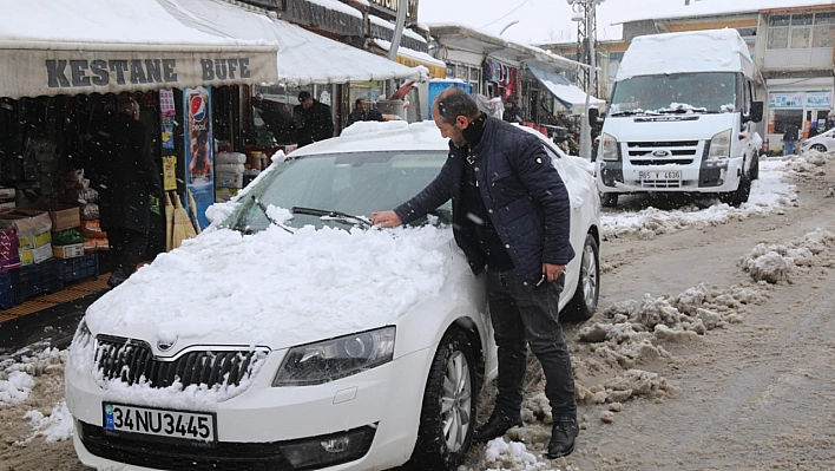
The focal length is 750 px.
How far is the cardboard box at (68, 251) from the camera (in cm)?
722.7
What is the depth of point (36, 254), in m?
6.859
